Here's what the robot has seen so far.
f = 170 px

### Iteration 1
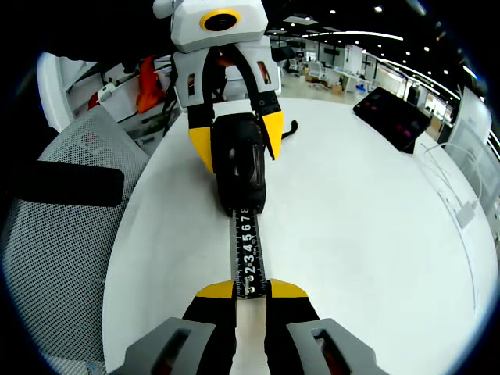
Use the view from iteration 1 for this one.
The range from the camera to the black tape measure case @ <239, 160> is 13.3 cm.

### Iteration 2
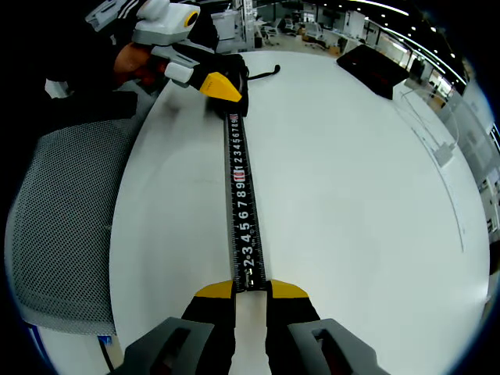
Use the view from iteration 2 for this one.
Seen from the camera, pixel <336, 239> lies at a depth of 14.1 cm.

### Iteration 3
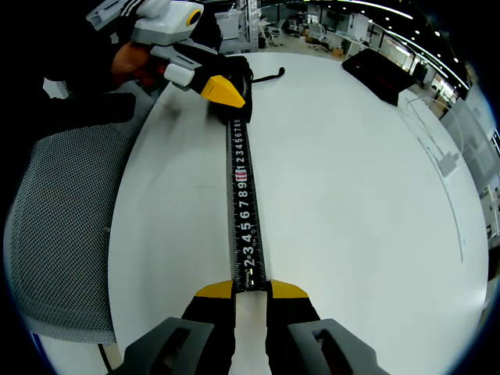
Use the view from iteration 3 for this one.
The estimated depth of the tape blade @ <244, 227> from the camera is 12.8 cm.

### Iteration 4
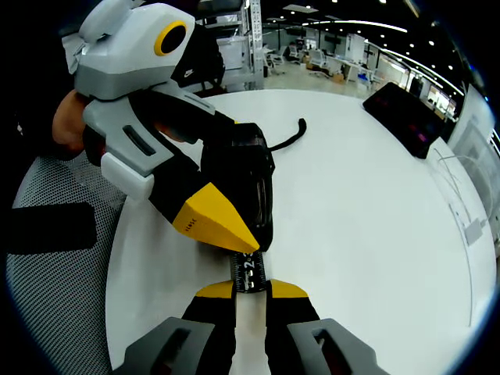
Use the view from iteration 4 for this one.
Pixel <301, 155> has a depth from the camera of 21.6 cm.
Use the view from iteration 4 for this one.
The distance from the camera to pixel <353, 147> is 22.6 cm.
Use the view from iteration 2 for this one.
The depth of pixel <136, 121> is 24.7 cm.
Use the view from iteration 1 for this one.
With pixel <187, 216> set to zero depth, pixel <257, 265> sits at -5.2 cm.
